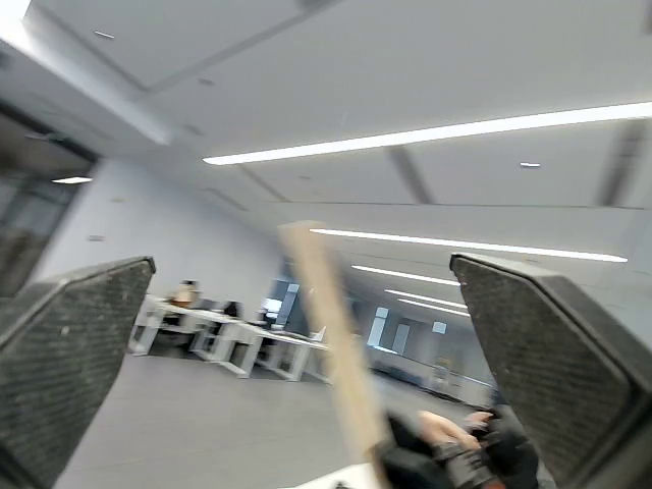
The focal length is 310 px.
The camera sees point (65,324) at a depth of 7 centimeters.
Between point (15,330) and point (435,44), the nearer to the camera turns out to be point (15,330).
The direct distance between point (435,44) and point (476,305) works out to 209 centimeters.
The image puts point (54,469) at a depth of 7 centimeters.
The camera sees point (325,68) at a depth of 206 centimeters.
